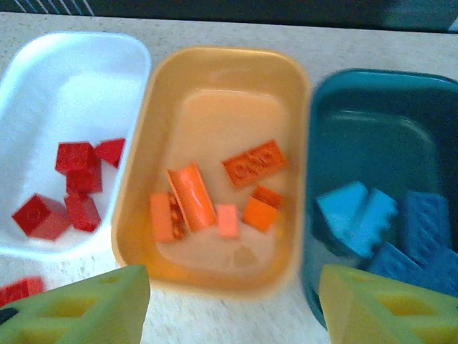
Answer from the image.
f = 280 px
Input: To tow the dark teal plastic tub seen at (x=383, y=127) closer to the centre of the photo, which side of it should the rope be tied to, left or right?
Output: left
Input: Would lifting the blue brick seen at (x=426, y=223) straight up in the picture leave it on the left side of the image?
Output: no
